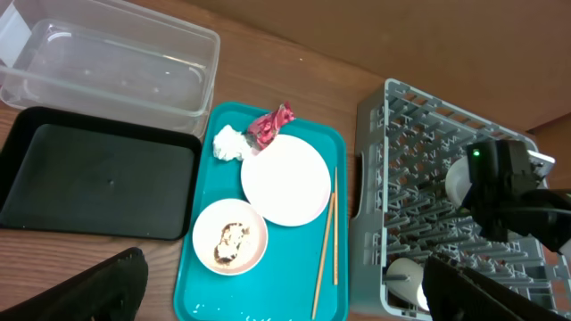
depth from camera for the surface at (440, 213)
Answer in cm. 67.2 cm
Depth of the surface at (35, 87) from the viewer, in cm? 42.6 cm
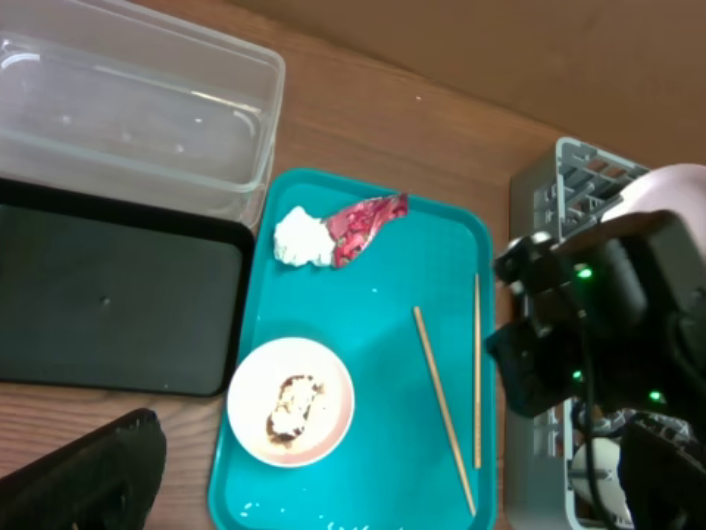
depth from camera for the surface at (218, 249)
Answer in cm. 54.3 cm
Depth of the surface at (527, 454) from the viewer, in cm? 50.5 cm
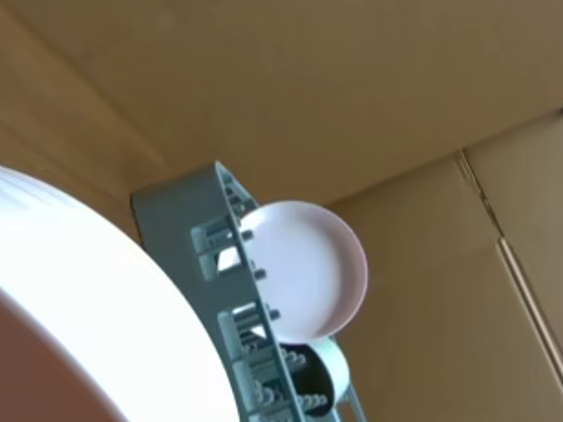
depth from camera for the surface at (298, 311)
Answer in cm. 71.8 cm
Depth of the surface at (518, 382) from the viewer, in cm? 107.9 cm
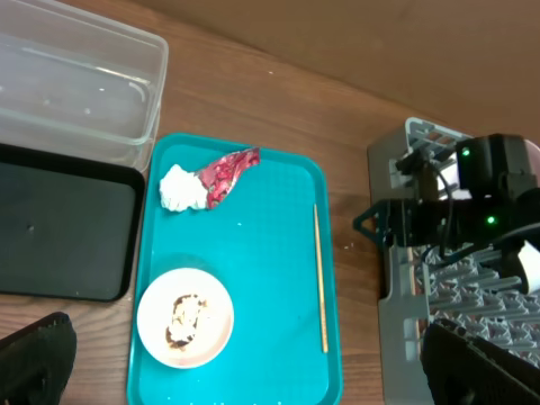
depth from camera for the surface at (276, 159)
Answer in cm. 64.4 cm
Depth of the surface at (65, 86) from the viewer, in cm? 54.0 cm
